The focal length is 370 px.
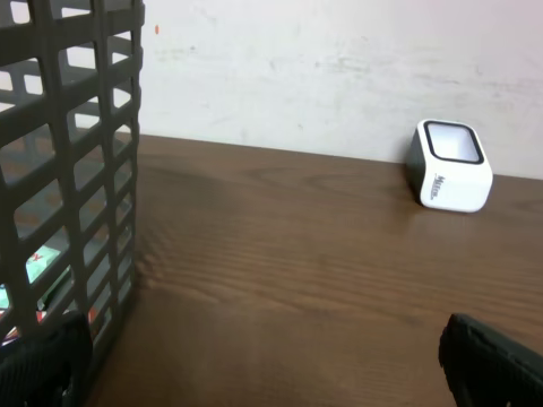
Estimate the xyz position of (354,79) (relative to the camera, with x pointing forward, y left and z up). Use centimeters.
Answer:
(54.0, -12.1, 18.1)

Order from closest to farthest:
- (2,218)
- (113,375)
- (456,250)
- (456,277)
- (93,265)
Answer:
(2,218)
(93,265)
(113,375)
(456,277)
(456,250)

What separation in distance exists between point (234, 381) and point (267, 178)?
304mm

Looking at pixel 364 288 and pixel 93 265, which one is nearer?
pixel 93 265

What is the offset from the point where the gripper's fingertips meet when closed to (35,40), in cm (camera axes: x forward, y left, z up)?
(1.5, 6.9, 8.4)

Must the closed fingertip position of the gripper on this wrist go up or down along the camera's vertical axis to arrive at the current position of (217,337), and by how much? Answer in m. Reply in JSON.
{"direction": "down", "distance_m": 0.070}

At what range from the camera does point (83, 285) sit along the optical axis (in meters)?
0.187

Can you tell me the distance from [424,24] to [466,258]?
317mm

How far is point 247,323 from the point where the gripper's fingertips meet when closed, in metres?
0.212

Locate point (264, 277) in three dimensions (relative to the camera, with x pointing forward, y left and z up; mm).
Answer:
(345, 7, -70)

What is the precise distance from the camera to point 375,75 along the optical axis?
536 mm

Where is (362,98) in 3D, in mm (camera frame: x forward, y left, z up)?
(555, -137, 157)

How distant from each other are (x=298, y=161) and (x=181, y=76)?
8.55 inches

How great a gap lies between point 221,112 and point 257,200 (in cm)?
19.2

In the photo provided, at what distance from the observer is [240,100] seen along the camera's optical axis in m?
0.563

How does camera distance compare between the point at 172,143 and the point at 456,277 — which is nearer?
the point at 456,277

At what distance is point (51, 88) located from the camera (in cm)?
12.2

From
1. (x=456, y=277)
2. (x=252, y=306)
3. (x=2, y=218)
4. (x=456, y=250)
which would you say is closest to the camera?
(x=2, y=218)

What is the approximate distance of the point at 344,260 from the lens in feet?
1.249

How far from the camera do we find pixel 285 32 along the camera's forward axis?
1.678 feet

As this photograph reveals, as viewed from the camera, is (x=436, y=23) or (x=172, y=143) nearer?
(x=436, y=23)

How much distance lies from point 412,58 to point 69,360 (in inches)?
21.96

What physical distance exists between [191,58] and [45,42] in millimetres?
452

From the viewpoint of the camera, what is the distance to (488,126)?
0.570 metres

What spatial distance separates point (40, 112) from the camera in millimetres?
120

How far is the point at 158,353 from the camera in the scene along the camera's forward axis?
0.866 feet

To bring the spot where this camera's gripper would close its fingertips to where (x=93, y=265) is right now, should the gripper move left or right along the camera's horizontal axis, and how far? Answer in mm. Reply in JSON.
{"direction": "left", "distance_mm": 92}
